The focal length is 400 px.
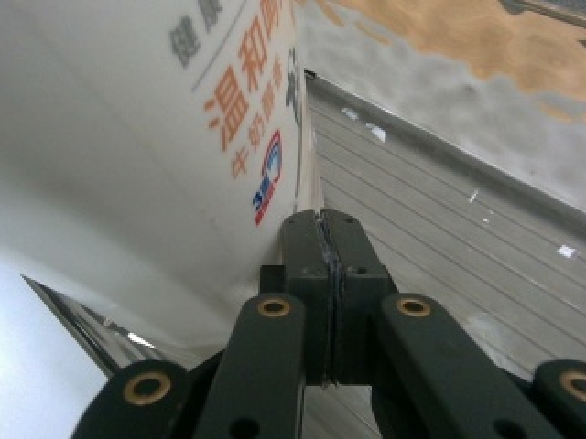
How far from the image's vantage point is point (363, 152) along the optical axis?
7.57 inches

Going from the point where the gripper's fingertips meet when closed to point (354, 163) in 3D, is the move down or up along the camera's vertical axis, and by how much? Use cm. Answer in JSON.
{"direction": "up", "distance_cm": 3.3}

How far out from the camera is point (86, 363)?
0.163m

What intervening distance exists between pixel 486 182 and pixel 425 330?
0.438ft

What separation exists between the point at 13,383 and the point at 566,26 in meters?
0.238

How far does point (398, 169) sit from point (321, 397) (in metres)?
0.105

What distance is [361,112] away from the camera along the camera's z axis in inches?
7.99

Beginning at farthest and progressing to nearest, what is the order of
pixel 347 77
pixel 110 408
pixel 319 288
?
pixel 347 77, pixel 319 288, pixel 110 408

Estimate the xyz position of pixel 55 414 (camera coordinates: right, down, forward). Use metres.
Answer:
(-0.095, 0.078, 0.155)

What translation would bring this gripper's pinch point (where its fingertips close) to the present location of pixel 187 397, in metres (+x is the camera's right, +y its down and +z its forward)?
(-0.021, 0.018, -0.058)

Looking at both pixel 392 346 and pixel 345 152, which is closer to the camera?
pixel 392 346

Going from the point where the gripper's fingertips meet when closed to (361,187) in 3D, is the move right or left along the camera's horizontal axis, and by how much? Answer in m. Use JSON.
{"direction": "right", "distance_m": 0.025}

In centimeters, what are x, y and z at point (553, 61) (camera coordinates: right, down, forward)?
(8.3, -5.0, 12.8)

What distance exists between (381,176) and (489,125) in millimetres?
49

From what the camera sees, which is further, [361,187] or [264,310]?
[361,187]

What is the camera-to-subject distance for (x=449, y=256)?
164 mm

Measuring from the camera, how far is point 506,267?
6.26 inches

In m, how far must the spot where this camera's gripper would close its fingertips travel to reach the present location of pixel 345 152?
0.092

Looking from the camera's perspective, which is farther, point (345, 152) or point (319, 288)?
point (345, 152)

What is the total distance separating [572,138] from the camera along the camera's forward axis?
5.68 inches

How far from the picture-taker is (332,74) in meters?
0.208

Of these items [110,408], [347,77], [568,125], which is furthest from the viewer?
[347,77]

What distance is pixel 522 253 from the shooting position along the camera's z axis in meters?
0.161

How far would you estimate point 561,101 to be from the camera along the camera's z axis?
0.447 ft

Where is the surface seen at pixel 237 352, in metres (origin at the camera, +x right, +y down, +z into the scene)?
(-0.008, 0.020, 0.060)

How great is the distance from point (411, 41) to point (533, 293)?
0.360ft
